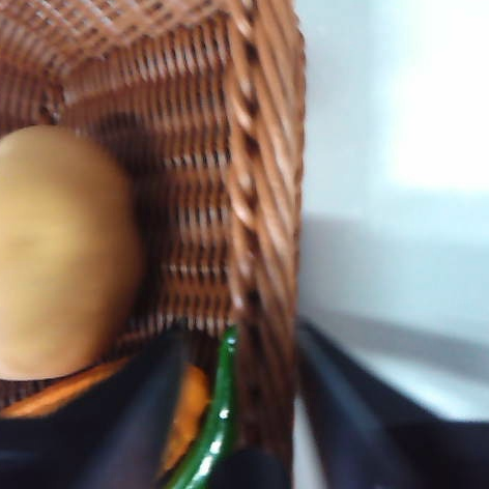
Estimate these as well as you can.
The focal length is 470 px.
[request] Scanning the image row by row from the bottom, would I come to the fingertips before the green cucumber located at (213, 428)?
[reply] No.
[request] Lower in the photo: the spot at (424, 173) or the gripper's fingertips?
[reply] The gripper's fingertips.
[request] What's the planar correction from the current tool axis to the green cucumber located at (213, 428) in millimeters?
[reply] Left 7 mm; down 0 mm.
